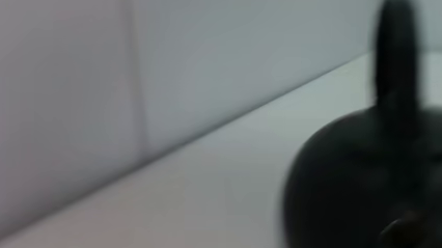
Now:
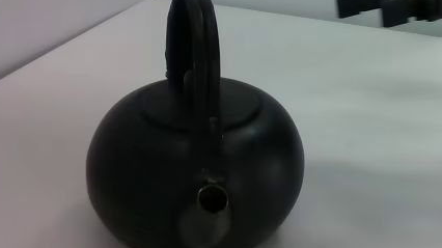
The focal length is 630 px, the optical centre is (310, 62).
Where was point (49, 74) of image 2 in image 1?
[267, 121]
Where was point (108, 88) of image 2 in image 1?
hidden
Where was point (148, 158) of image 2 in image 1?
[339, 188]
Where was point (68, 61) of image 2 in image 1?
[286, 110]
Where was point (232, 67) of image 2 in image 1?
out of view
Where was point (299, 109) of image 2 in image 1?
out of view
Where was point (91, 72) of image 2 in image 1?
[307, 120]
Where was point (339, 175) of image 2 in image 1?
out of view
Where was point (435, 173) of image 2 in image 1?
out of view
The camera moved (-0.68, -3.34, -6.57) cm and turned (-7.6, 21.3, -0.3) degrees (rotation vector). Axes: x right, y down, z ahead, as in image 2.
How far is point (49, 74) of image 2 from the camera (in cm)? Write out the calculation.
In image 1: (267, 121)
Lens distortion: small
With the camera's turn undone = (267, 121) rotated by (7.6, -21.3, 0.3) degrees = (14, 37)
Parallax in y = 37 - 74 = -37 px
Pixels from centre = 37 - 62 = -25 px
Depth = (focal length * move down - pixels from centre * move ahead) / parallax = (630 * (-3.34) - (-25) * (-6.57)) / (-37) = (-2104.2 - 164.25) / (-37) = -2268.45 / (-37) = 61.3 cm
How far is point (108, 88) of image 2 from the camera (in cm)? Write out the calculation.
In image 1: hidden, so can't triangulate
Estimated depth ≈ 59.7 cm
